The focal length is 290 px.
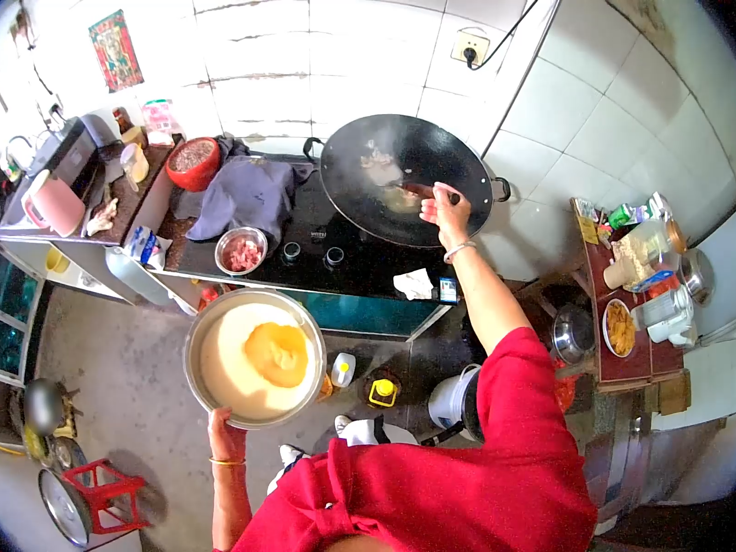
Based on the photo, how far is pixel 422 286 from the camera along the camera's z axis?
2.256ft

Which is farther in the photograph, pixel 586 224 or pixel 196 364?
pixel 586 224

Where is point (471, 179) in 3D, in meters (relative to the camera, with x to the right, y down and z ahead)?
(0.283, -0.259, 0.707)

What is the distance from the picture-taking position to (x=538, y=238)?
4.167ft

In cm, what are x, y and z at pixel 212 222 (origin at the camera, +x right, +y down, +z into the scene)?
(-40.9, -14.2, 66.8)

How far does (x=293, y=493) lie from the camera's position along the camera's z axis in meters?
0.24

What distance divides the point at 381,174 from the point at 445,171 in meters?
0.18

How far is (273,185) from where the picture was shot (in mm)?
707

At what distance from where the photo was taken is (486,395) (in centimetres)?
30.7

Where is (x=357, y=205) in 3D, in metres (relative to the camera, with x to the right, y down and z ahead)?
(-0.025, -0.175, 0.699)

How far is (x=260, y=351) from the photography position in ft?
1.51

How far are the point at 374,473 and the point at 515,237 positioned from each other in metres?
1.12

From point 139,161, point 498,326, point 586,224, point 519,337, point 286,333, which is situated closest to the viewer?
point 519,337

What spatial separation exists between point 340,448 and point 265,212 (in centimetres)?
57.7

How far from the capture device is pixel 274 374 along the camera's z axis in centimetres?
43.3

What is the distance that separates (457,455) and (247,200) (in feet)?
2.35

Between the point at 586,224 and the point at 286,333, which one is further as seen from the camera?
the point at 586,224

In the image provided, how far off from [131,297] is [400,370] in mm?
1406

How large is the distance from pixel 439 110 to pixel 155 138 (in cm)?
97.6

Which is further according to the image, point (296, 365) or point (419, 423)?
point (419, 423)

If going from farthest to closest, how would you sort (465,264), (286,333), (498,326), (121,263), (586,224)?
(121,263) > (586,224) > (286,333) > (465,264) > (498,326)

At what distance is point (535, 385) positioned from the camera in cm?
25.4

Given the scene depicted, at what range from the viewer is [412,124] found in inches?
25.95
